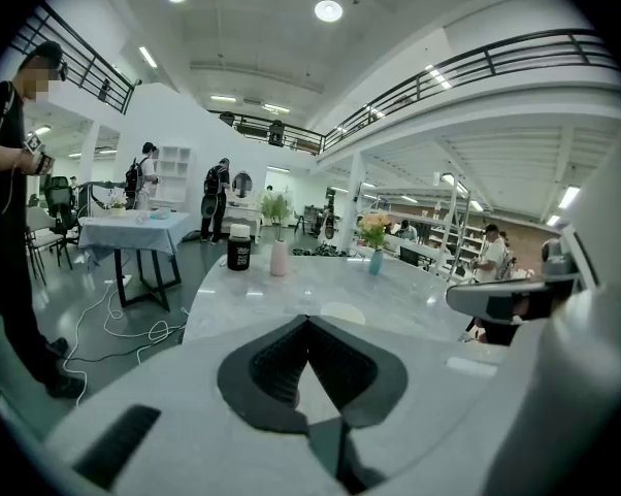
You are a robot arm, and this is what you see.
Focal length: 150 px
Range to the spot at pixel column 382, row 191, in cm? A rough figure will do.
approx. 276 centimeters
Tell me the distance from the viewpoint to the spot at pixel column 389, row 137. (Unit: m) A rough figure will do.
approx. 2.11 meters
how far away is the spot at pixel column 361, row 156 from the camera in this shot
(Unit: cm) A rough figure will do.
approx. 296 centimeters
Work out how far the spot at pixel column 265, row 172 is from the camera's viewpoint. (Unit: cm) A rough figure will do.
approx. 333 centimeters
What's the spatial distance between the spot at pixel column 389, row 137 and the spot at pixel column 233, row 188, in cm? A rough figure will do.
approx. 320 centimeters
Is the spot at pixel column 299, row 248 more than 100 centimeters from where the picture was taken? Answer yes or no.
yes
